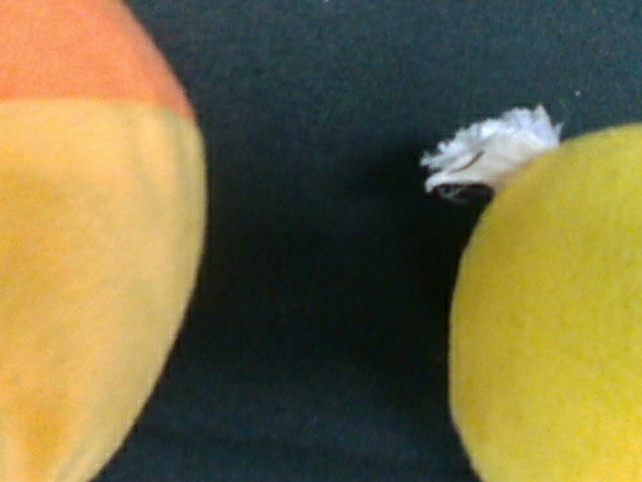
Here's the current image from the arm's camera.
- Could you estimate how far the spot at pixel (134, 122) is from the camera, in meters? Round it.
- approx. 0.10 m
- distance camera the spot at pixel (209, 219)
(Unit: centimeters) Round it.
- approx. 16 cm
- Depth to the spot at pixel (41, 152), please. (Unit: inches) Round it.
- approx. 4 in
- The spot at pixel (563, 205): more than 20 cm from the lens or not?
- no
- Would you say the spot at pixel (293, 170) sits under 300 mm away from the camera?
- yes
